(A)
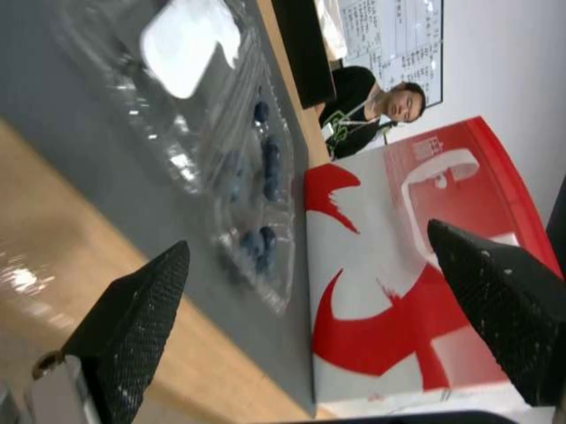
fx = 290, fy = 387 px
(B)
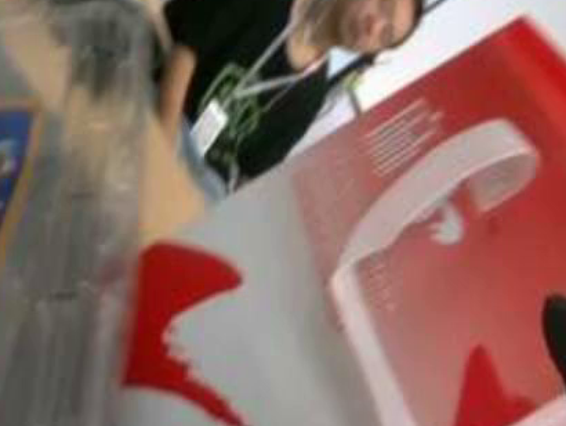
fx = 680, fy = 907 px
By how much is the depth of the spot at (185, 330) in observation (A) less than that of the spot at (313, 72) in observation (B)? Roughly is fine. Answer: 1900 mm
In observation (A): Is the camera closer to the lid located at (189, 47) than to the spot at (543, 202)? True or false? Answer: true
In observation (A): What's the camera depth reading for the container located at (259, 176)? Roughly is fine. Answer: 324 mm
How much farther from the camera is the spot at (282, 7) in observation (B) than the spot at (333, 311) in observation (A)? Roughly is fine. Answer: 1562 mm
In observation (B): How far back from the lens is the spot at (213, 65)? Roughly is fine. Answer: 1935 mm
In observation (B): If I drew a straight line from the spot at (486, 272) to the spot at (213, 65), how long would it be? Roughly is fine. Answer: 1681 mm
